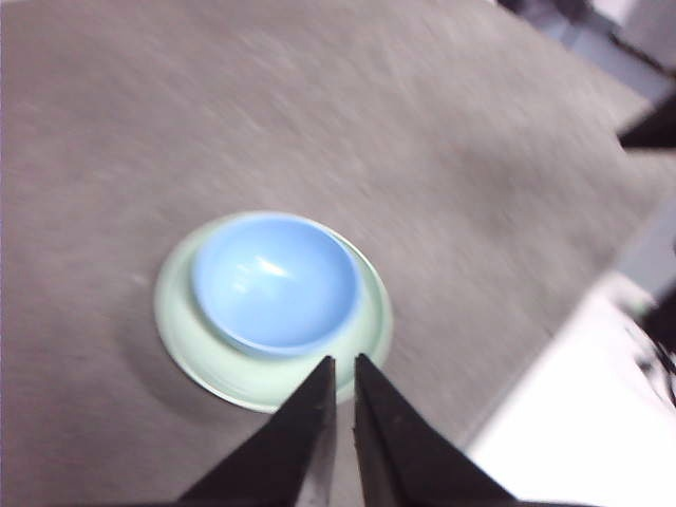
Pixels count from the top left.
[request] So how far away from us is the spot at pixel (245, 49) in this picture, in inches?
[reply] The depth is 27.8 in.
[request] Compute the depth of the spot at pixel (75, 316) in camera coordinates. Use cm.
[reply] Looks like 40.0 cm.
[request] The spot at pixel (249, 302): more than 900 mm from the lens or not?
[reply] Nope.
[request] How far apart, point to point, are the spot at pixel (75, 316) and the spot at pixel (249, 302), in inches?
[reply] Best guess: 5.6 in.
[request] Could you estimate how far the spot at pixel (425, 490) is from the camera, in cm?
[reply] Maybe 6.8 cm.
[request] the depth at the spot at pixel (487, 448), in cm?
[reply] Approximately 40.9 cm.
